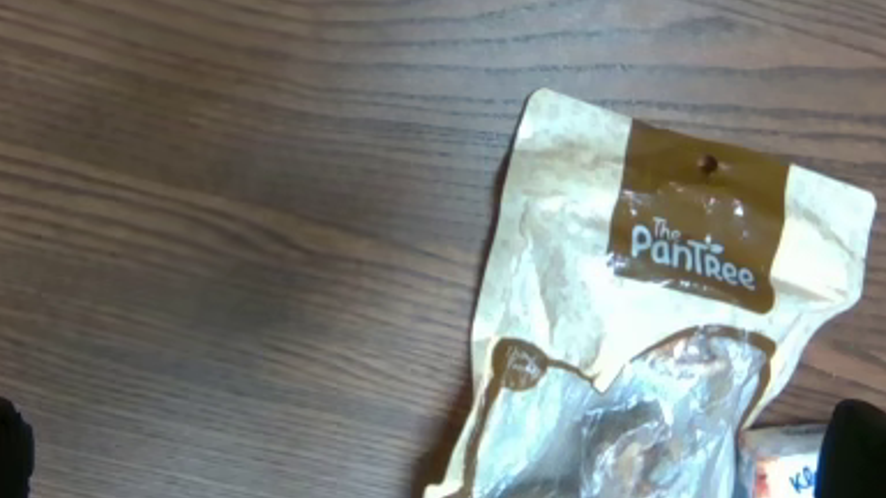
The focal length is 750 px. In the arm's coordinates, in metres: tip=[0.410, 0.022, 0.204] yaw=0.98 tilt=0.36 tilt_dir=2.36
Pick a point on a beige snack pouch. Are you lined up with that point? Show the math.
Beige snack pouch: pixel (679, 252)
Going straight down, the gripper lands at: (375, 208)
Gap right in the image ≈ 0.116 m
Gap up in the image ≈ -0.014 m
Image right, in the arm's axes = (cos(yaw), sin(yaw)) = (cos(0.98), sin(0.98)) = (0.557, 0.830)
Image up, in the arm's axes = (-sin(yaw), cos(yaw)) = (-0.830, 0.557)
Move = gap right * image right + gap up * image up = 0.116 * (0.557, 0.830) + (-0.014) * (-0.830, 0.557) = (0.076, 0.088) m
Goal = tip + move = (0.410, 0.022) + (0.076, 0.088) = (0.486, 0.110) m
Distance to move = sqrt(0.076^2 + 0.088^2) = 0.116 m
Lined up (within 0.02 m)? 0.116 >= 0.02, so no
